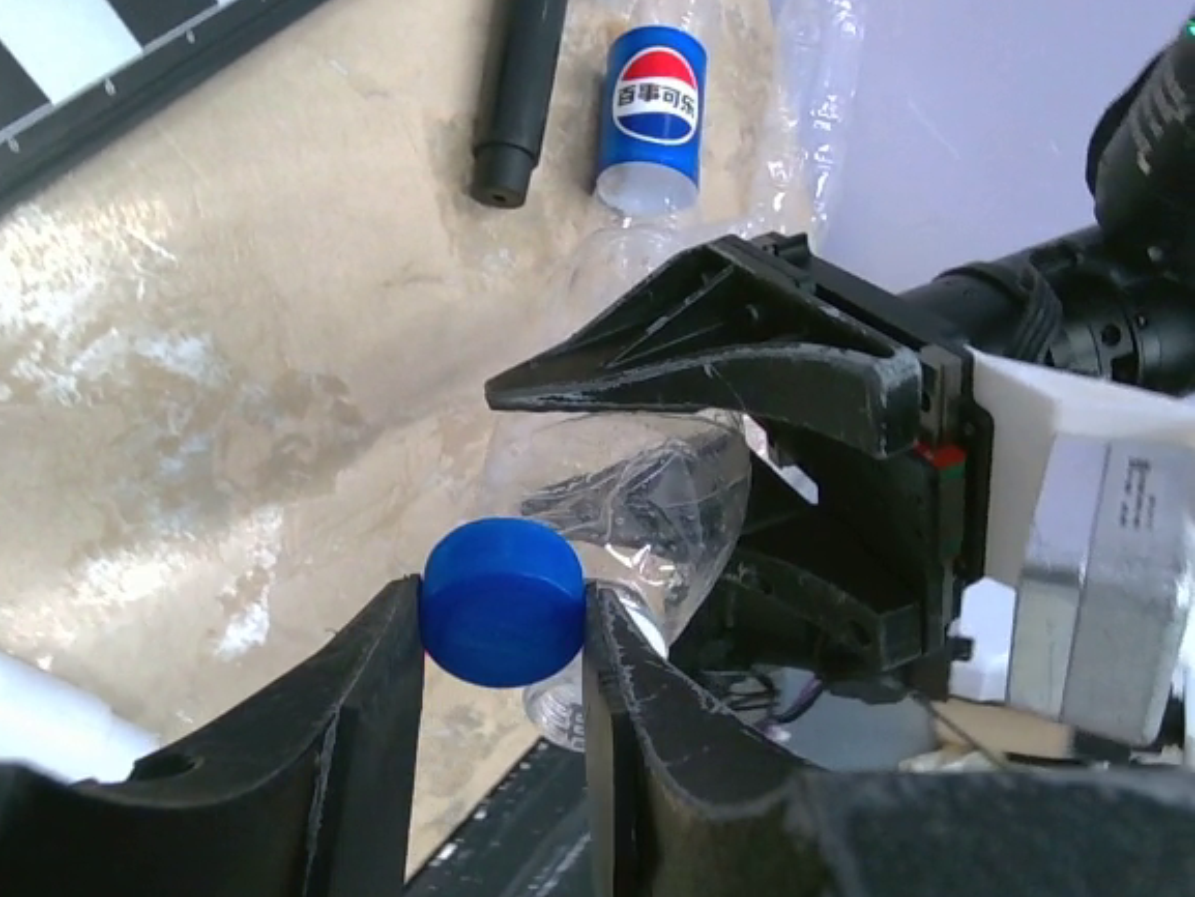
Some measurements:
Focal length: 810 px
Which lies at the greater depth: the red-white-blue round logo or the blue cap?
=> Probably the red-white-blue round logo.
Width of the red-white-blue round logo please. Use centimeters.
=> Looks like 4.4 centimeters.
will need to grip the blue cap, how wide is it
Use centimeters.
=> My estimate is 2.7 centimeters.
